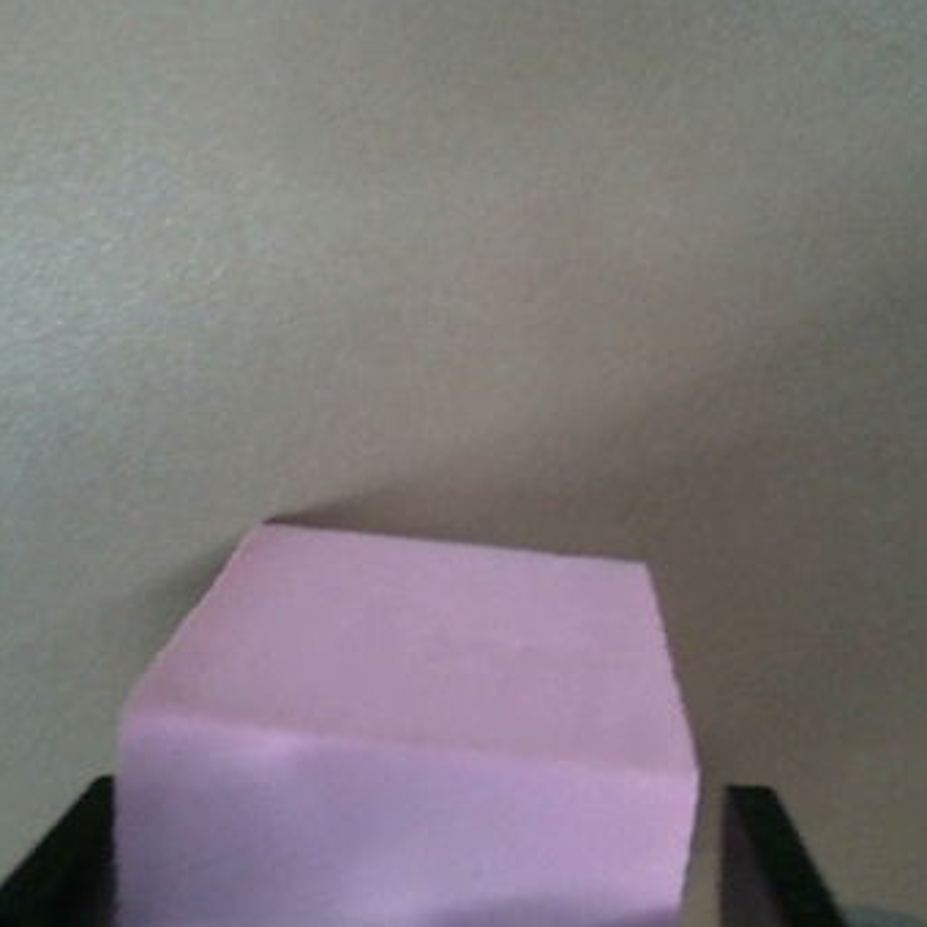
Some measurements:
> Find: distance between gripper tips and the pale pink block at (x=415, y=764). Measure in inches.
About 2.5 in.
